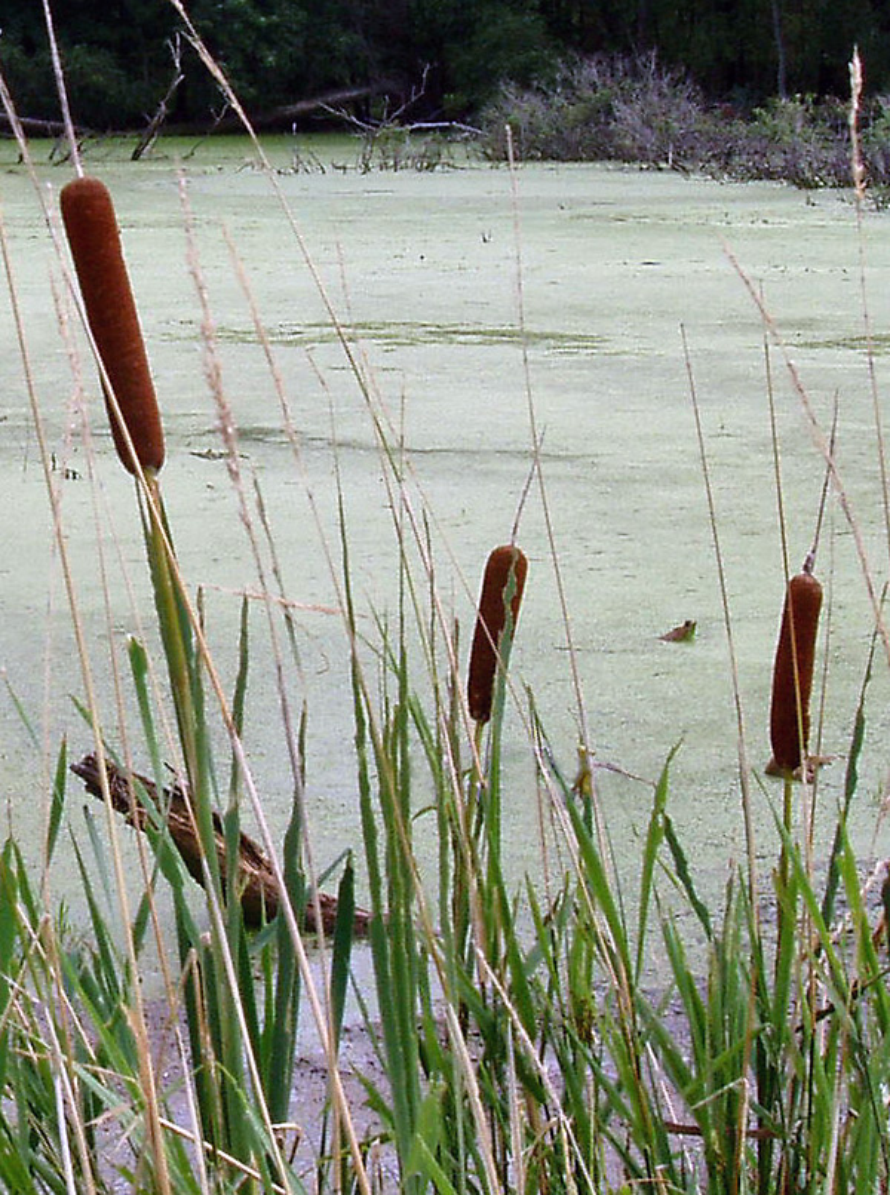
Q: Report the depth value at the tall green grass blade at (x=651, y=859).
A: 2.25 metres.
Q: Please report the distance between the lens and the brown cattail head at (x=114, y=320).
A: 1.92 metres.
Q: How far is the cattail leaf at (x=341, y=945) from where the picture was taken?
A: 2.13 metres.
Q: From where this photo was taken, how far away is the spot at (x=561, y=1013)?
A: 2.29 metres.
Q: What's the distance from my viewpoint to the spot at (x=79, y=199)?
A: 1.91 metres.
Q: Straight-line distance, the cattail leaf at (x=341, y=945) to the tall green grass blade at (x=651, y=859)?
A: 0.26 metres.
